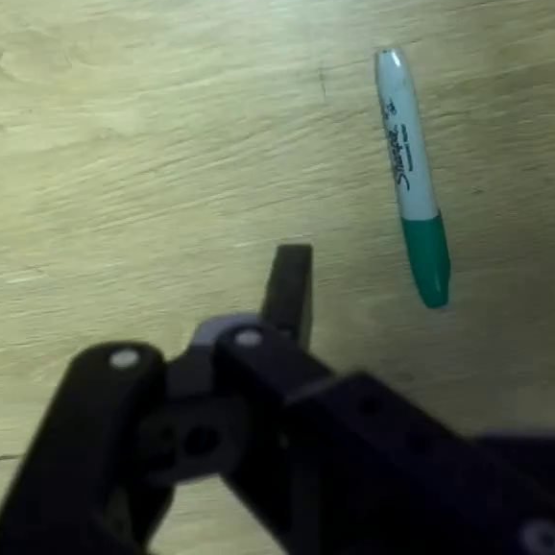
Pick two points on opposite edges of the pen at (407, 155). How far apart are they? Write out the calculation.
True span ≈ 14.3 cm
Edges: (384, 49), (440, 307)
Span in the image = sqrt((440 - 384)^2 + (307 - 49)^2) = 264 px
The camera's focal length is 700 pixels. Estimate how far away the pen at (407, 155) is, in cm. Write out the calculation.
Depth = focal length * true span / span in the image = 700 * 14.3 / 264 = 37.9 cm
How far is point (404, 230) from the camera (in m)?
0.374
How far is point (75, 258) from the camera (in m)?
0.376
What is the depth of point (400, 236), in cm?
37.9
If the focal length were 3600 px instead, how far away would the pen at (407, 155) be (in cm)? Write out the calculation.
Depth = focal length * true span / span in the image = 3600 * 14.3 / 264 = 195.0 cm
